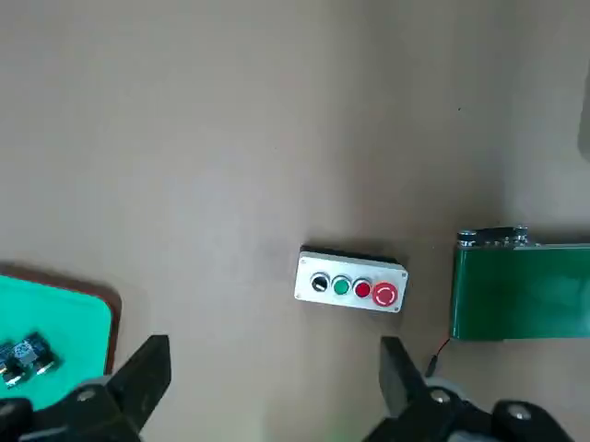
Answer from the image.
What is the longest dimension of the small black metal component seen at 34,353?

Around 67 mm

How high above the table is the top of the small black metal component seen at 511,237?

Around 60 mm

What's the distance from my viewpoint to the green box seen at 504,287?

Around 563 mm

